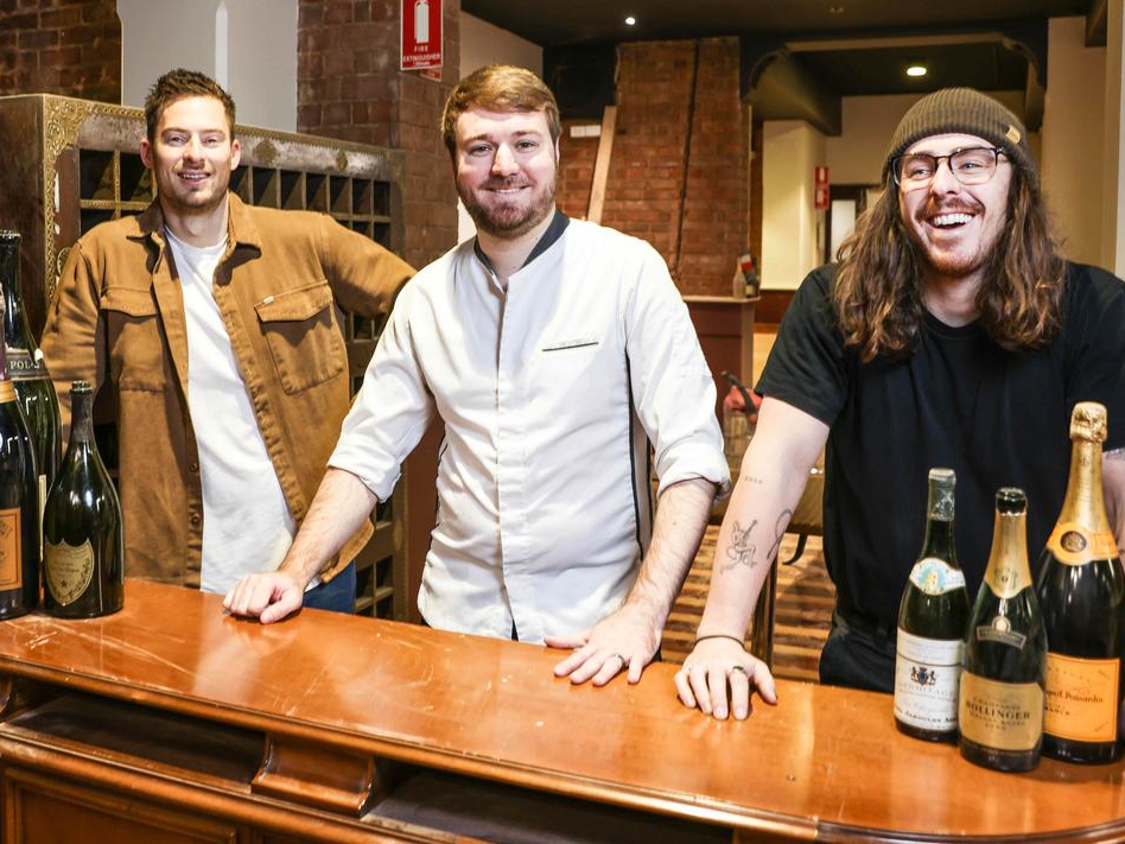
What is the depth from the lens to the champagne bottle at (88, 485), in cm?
170.9
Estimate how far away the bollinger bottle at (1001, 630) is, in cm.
119.1
